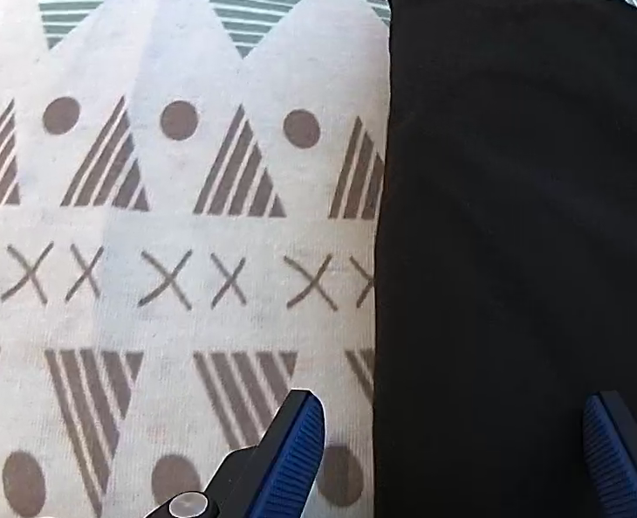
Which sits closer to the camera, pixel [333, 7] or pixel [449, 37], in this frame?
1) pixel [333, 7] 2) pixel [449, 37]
2)
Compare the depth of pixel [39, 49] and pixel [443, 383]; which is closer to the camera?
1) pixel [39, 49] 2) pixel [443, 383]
2)
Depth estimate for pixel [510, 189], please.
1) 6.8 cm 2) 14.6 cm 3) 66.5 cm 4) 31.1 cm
2)
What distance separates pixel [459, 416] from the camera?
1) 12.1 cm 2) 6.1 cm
1)
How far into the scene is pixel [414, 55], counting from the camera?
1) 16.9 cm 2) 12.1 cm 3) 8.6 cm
1)
